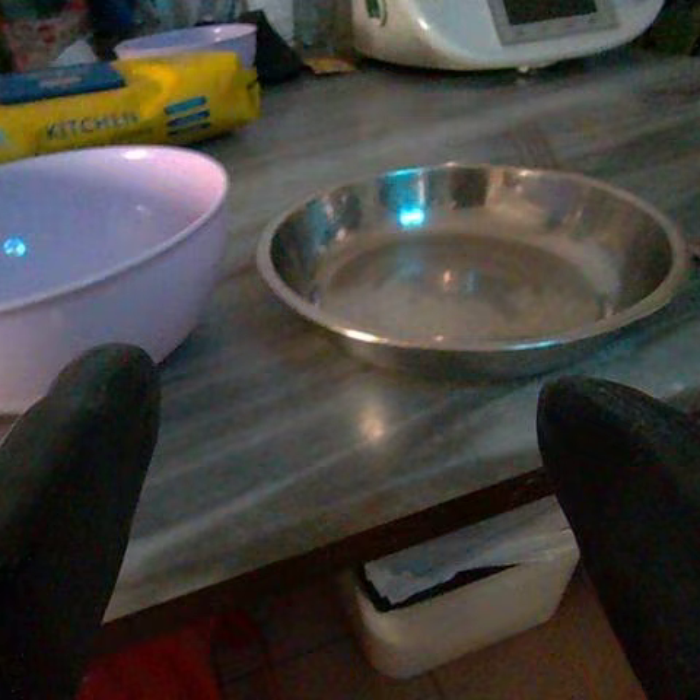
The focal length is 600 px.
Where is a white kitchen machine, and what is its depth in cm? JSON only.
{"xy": [457, 35], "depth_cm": 51.5}
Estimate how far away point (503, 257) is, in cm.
26.5
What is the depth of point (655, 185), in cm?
32.8
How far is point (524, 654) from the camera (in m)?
0.839
